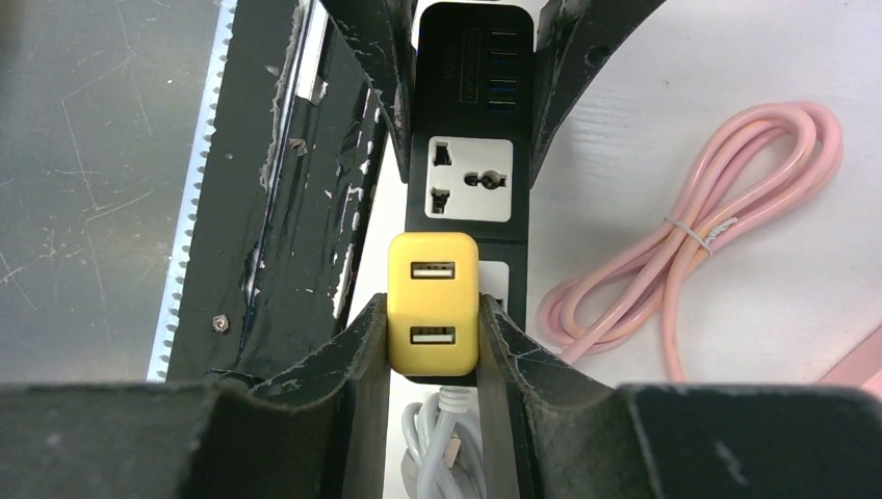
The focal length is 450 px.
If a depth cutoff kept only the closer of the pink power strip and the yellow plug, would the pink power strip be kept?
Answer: no
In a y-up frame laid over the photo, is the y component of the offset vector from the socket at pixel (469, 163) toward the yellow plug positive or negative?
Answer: negative
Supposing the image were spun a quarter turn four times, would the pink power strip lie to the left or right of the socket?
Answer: right
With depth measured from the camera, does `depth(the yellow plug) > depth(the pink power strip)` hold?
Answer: no
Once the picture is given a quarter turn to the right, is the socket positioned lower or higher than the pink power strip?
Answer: higher
